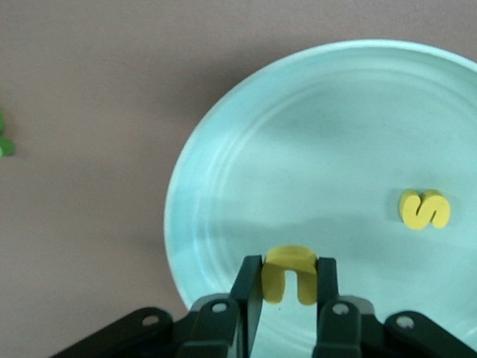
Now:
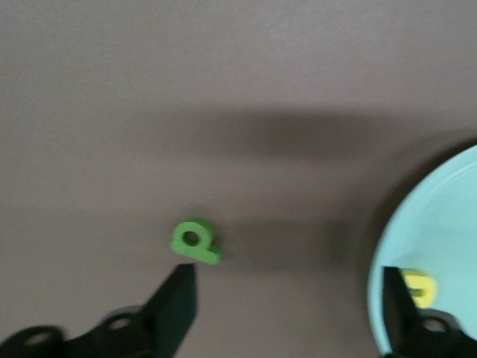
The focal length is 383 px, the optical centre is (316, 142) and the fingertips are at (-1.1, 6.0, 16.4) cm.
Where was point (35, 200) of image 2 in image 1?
out of view
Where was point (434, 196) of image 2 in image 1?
[270, 116]
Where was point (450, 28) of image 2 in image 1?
out of view
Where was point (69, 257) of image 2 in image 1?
out of view
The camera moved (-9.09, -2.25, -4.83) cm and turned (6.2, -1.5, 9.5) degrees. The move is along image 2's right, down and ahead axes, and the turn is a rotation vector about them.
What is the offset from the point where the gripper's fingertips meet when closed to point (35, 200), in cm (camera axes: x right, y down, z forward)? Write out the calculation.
Same point in image 1: out of view, so can't triangulate
Estimated depth ~ 25.0 cm
Right of the camera ~ -18.6 cm
Down from the camera ~ 3.8 cm
Offset = (right, down, depth) - fingertips = (-18.6, 3.8, 25.0) - (-1.1, 6.0, 16.4) = (-17.5, -2.2, 8.6) cm
If I closed now, would that point be between the fingertips? no
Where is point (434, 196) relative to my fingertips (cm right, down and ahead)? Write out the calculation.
Same point in image 1: (270, 116)
Lens distortion: small
Corrected for the turn = (270, 116) rotated by (-6.2, 1.5, -9.5) degrees = (280, 164)
Shift in x = 280 - 434 = -154 px
Pixels from centre = 280 - 316 = -36 px
Depth = (focal length * move right - pixels from centre * move ahead) / shift = (383 * (-9.09) - (-36) * (-4.83)) / (-154) = (-3481.47 - 173.88) / (-154) = -3655.35 / (-154) = 23.7 cm
Right of the camera = (x - centre x) * depth / focal length = (434 - 316) * 23.7 / 383 = 7.3 cm
Down from the camera = (y - centre y) * depth / focal length = (196 - 142) * 23.7 / 383 = 3.3 cm
Offset = (right, down, depth) - fingertips = (7.3, 3.3, 23.7) - (-1.1, 6.0, 16.4) = (8.4, -2.7, 7.3) cm
If I closed now, would that point be between the fingertips? no
